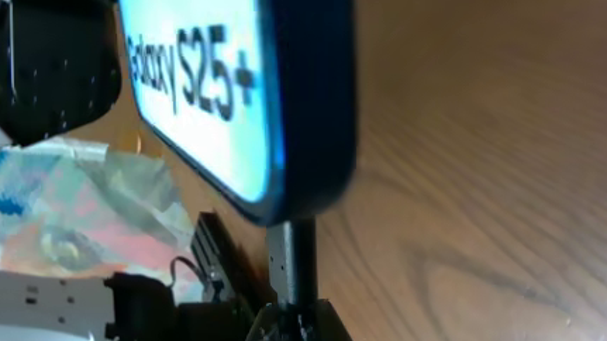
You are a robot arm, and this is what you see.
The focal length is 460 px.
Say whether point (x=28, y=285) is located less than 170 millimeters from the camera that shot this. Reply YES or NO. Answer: NO
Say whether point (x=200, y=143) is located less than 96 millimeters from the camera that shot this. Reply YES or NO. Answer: YES
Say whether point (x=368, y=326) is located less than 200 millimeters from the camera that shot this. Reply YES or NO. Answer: NO
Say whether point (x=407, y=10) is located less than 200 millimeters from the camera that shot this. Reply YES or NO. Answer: NO
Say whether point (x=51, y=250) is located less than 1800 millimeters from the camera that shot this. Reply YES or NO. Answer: YES
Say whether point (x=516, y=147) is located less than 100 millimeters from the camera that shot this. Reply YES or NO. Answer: NO
